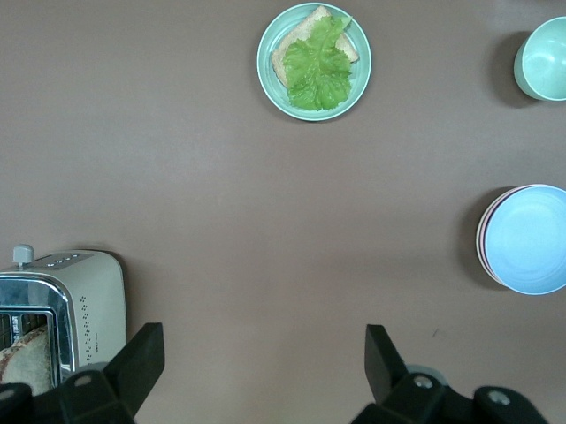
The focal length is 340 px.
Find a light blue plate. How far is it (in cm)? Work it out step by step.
Location: (525, 233)
Edges: (525, 188), (525, 293)
Size in pixels = 293 - 188 = 105 px
Actual size ≈ 19.6 cm
Distance from the camera = focal length · actual size / size in pixels = 340 · 19.6 / 105 = 63.5 cm
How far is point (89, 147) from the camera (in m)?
0.619
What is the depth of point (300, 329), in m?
0.664
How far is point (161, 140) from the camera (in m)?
0.620
